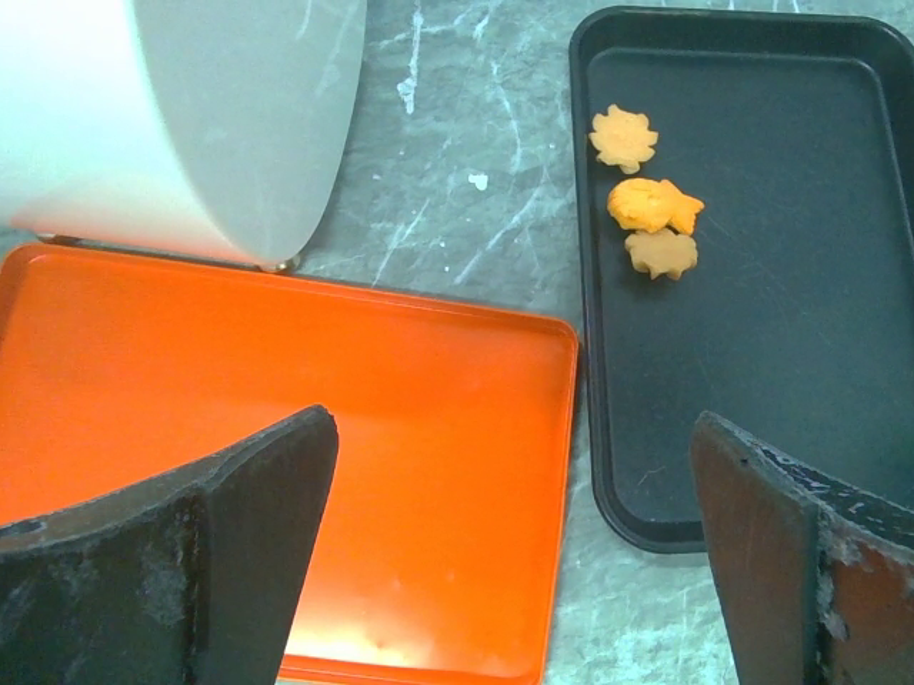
To move the black baking tray at (811,336) away from the middle of the image, do I slide it right or left? right
Is the left half of the image free of the part of the black baking tray at (811,336)? yes
